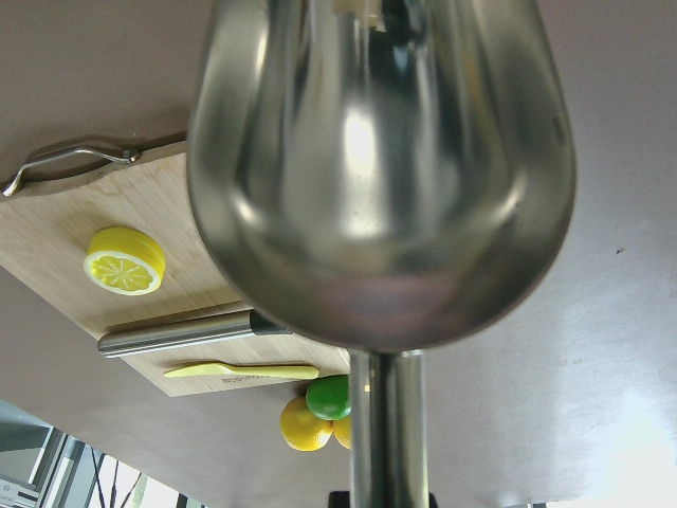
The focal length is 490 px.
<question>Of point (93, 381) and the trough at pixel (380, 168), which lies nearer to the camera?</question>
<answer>The trough at pixel (380, 168)</answer>
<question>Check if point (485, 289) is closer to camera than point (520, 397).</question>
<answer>Yes</answer>
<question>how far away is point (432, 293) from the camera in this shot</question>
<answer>Approximately 12.6 centimeters</answer>
